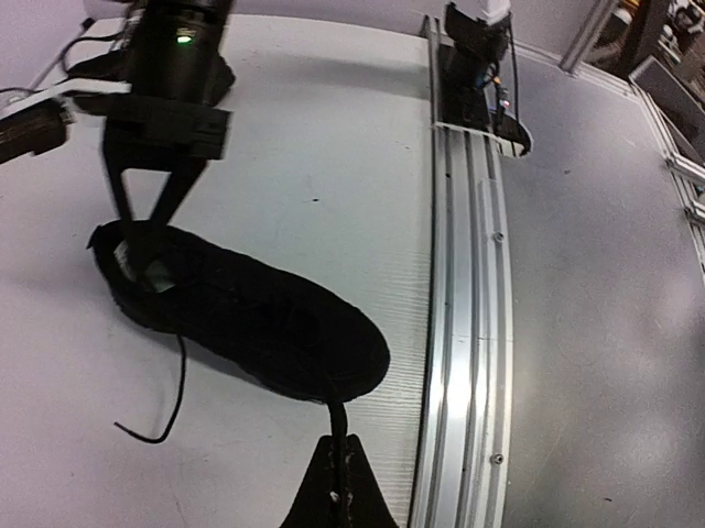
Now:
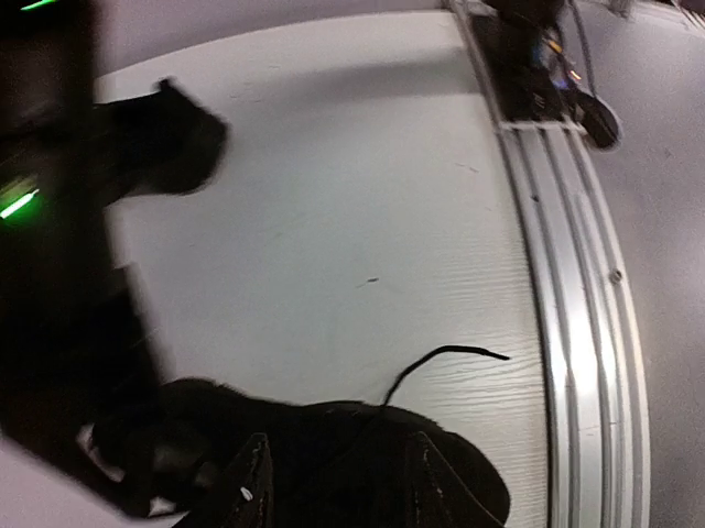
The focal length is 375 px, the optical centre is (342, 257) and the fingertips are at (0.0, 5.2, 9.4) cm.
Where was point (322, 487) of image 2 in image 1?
[252, 299]
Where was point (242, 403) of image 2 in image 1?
[206, 245]
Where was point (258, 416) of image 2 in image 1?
[216, 251]
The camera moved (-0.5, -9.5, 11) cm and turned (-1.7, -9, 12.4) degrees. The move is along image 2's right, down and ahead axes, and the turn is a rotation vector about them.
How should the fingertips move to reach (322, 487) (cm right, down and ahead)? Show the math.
Same point in image 1: (252, 299)
Lens distortion: too large to triangulate
Estimated depth ≈ 18.2 cm
Right of the camera ≈ -1.2 cm
Down from the camera ≈ 12.9 cm
Offset = (right, down, depth) − fingertips = (-1.2, 12.9, 18.2) − (0.0, 5.2, 9.4) = (-1.2, 7.7, 8.8) cm
Would the fingertips close on that exact spot? no
